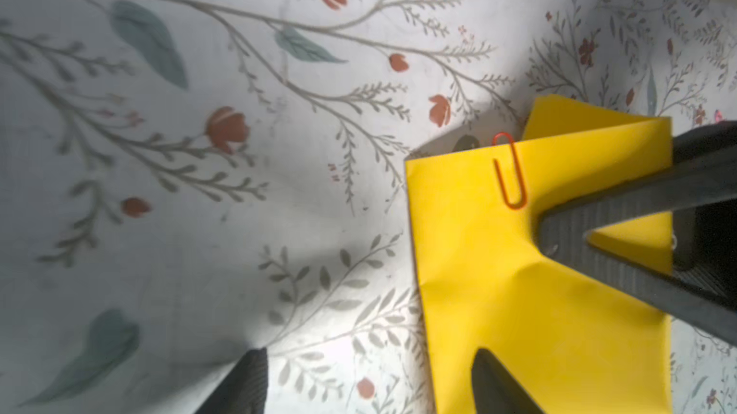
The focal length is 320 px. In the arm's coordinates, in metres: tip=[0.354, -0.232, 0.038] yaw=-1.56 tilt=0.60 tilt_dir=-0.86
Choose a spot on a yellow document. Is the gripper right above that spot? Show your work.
Yellow document: pixel (553, 333)
Where the gripper would land: (334, 325)
Gap right in the image ~ 0.084 m
Gap up in the image ~ -0.012 m
Image right, in the arm's axes = (cos(yaw), sin(yaw)) = (cos(-1.56), sin(-1.56)) = (0.011, -1.000)
Image up, in the arm's axes = (-sin(yaw), cos(yaw)) = (1.000, 0.011)
Move = gap right * image right + gap up * image up = 0.084 * (0.011, -1.000) + (-0.012) * (1.000, 0.011) = (-0.011, -0.084) m
New position = tip + move = (0.354, -0.232) + (-0.011, -0.084) = (0.343, -0.316) m
Distance to move = sqrt((-0.011)**2 + (-0.084)**2) = 0.085 m
Lined up (within 0.02 m)? 0.085 >= 0.02, so no
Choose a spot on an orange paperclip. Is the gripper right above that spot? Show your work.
Orange paperclip: pixel (511, 174)
Where the gripper would land: (334, 325)
Gap right in the image ~ 0.063 m
Gap up in the image ~ 0.049 m
Image right, in the arm's axes = (cos(yaw), sin(yaw)) = (cos(-1.56), sin(-1.56)) = (0.011, -1.000)
Image up, in the arm's axes = (-sin(yaw), cos(yaw)) = (1.000, 0.011)
Move = gap right * image right + gap up * image up = 0.063 * (0.011, -1.000) + 0.049 * (1.000, 0.011) = (0.050, -0.062) m
New position = tip + move = (0.354, -0.232) + (0.050, -0.062) = (0.404, -0.294) m
Distance to move = sqrt(0.050**2 + (-0.062)**2) = 0.080 m
Lined up (within 0.02 m)? 0.080 >= 0.02, so no
